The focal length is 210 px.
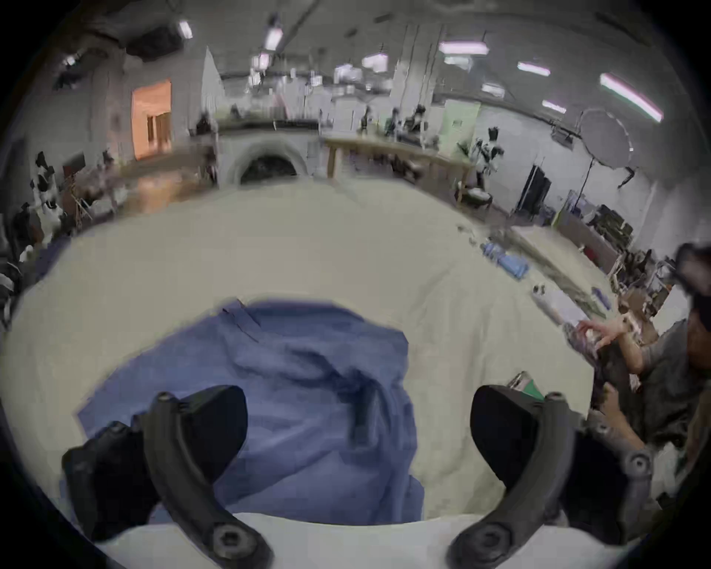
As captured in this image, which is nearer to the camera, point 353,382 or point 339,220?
point 353,382

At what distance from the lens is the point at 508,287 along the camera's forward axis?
1.631 feet

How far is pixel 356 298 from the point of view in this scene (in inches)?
14.75

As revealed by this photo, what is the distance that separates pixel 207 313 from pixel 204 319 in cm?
1.7

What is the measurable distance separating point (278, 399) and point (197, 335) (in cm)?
16.1

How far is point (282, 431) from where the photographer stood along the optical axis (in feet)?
0.62

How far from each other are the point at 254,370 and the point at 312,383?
0.254ft

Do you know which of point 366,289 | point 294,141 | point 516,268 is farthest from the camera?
point 294,141

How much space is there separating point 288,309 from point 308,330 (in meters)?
0.05

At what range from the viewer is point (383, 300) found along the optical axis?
38.1 cm

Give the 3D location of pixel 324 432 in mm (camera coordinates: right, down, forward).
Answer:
(-36, 165, 198)

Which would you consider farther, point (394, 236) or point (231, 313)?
point (394, 236)

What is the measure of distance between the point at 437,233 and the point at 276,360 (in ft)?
2.11

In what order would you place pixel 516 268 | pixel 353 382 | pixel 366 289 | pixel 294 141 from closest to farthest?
1. pixel 353 382
2. pixel 366 289
3. pixel 516 268
4. pixel 294 141

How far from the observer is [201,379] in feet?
0.68

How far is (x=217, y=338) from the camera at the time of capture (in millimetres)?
258

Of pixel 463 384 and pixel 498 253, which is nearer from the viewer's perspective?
pixel 463 384

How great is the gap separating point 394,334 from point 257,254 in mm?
336

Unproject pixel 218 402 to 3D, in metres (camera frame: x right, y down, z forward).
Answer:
(-0.053, 0.045, 0.062)

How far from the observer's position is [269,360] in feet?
0.81

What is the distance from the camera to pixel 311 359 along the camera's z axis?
0.26 m

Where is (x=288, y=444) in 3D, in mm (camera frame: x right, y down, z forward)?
(-73, 172, 178)

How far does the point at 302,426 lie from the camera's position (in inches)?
7.79
